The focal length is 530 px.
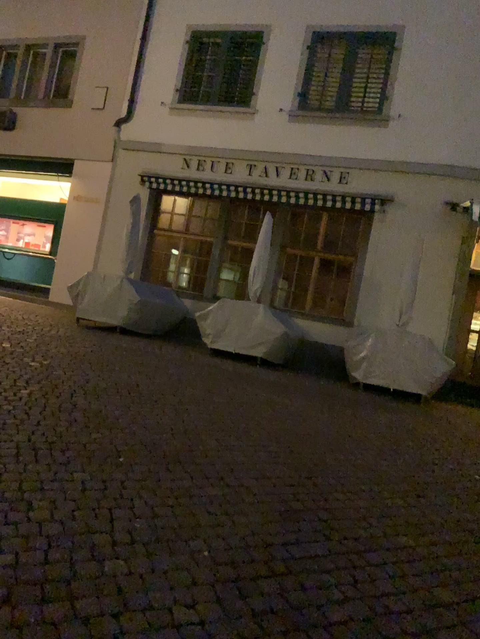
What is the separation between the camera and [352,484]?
3.62 meters

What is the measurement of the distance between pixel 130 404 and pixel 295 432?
1.44 metres

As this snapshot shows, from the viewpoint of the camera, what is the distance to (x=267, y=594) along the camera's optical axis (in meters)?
2.19

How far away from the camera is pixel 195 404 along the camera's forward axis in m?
4.93

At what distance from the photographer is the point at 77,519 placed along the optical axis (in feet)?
8.22

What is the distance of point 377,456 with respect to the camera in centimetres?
432

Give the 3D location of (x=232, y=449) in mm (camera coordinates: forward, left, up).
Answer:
(3918, 49, -1008)

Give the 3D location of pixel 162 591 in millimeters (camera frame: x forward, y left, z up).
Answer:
(2092, 301, -1099)

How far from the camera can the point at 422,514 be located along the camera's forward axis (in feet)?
10.9

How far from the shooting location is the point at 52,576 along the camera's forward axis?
6.70ft

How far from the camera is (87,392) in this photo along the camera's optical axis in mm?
4586

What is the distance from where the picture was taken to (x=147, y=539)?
2.45 m

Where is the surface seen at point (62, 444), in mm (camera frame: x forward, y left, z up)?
(3363, 1116, -834)

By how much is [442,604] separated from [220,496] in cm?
125

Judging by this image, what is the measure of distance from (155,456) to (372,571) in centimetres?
155

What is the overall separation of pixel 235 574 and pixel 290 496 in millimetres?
990
